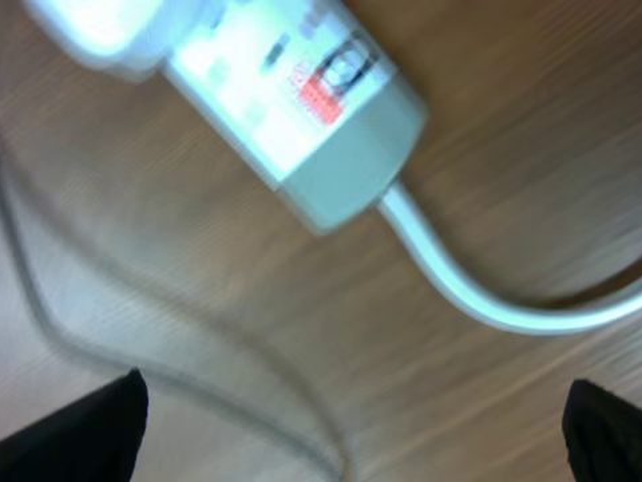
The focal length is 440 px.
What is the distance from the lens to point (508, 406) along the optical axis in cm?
21.9

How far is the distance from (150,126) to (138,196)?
0.035 meters

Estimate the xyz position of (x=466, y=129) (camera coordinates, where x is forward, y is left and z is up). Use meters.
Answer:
(0.198, -0.068, 0.052)

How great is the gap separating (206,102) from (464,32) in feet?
0.389

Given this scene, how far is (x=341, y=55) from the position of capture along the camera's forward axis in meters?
0.179

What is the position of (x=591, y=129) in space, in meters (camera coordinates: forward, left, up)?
(0.189, -0.125, 0.052)

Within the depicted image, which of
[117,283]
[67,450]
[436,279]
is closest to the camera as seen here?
[67,450]

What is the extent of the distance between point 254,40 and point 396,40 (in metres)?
0.064

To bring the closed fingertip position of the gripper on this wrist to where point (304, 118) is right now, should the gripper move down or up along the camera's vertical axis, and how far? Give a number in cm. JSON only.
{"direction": "up", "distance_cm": 8.5}

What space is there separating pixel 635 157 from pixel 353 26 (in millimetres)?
142

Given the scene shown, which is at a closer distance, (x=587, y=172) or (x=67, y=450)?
(x=67, y=450)

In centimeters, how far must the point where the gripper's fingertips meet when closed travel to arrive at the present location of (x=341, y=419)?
15.1

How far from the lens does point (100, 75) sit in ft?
0.710

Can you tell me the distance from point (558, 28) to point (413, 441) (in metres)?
0.215

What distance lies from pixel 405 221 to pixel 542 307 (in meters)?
0.083

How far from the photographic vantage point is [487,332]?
213 millimetres

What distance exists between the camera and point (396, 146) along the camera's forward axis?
18.2 cm

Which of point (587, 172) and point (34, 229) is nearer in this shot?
point (587, 172)

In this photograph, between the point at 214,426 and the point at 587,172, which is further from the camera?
the point at 214,426

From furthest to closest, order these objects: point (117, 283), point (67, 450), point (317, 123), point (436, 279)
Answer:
point (117, 283), point (436, 279), point (317, 123), point (67, 450)

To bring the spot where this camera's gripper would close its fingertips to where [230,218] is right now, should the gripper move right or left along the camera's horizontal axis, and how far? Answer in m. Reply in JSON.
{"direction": "left", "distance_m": 0.052}

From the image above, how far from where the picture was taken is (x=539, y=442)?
0.221 m

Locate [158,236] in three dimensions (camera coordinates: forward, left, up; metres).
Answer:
(0.227, 0.082, 0.002)

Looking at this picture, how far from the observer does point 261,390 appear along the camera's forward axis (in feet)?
0.774

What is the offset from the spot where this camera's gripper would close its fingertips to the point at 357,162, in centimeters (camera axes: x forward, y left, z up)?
(8.8, -0.8, 6.8)

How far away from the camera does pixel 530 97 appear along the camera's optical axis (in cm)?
19.1

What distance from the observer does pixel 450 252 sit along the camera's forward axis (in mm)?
209
